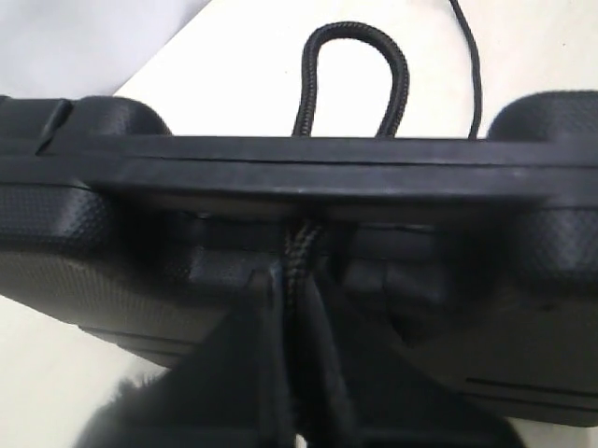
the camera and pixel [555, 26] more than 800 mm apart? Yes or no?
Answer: No
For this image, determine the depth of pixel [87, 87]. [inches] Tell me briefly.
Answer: Pixel [87, 87] is at a depth of 18.2 in.
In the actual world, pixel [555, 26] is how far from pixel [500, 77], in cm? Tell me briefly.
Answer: Going straight from pixel [555, 26] to pixel [500, 77] covers 8.7 cm.
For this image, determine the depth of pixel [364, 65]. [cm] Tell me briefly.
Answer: Pixel [364, 65] appears at a camera distance of 47.1 cm.
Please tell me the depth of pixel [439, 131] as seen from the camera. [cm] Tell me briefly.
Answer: From the viewpoint of this photo, pixel [439, 131] is 40.5 cm away.
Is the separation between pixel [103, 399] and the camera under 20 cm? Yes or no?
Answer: No
